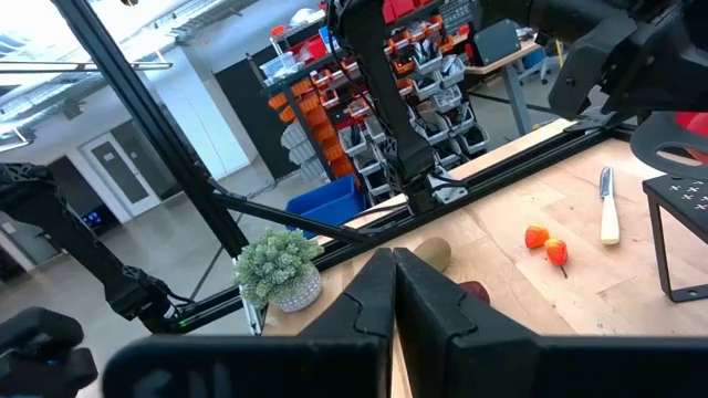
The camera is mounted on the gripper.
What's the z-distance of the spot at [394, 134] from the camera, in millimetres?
Around 614 mm.

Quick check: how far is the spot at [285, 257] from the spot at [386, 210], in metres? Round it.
Around 0.30 m.

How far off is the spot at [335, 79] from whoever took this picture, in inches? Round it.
Around 84 in.

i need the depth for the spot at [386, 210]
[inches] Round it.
Around 32 in.

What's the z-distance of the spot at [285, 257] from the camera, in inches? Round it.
Around 23 in.

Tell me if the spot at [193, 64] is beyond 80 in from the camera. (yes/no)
Yes.

